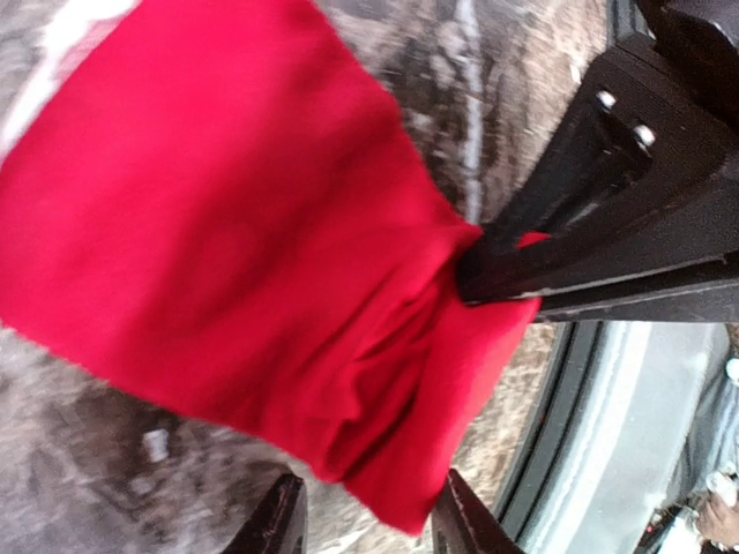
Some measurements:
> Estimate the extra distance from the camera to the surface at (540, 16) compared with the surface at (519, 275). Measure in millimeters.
45 mm
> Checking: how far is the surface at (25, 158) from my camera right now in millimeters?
55 mm
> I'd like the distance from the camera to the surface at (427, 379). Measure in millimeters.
93 mm
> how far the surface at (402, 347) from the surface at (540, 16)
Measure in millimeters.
150 mm
